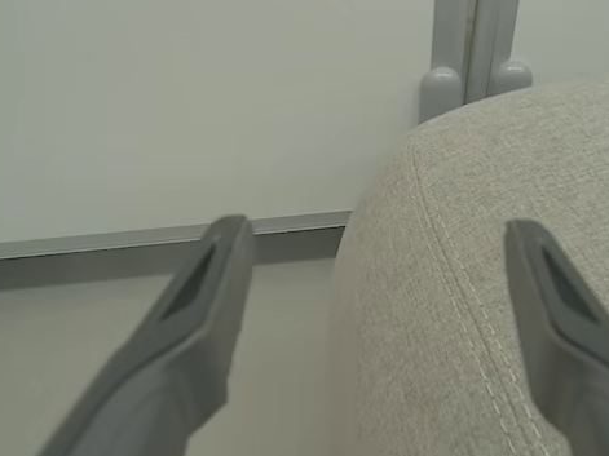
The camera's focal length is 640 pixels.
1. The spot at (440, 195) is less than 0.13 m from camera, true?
No.
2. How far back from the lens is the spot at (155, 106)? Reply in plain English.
In this image, the depth of the spot at (155, 106) is roughly 0.581 m.
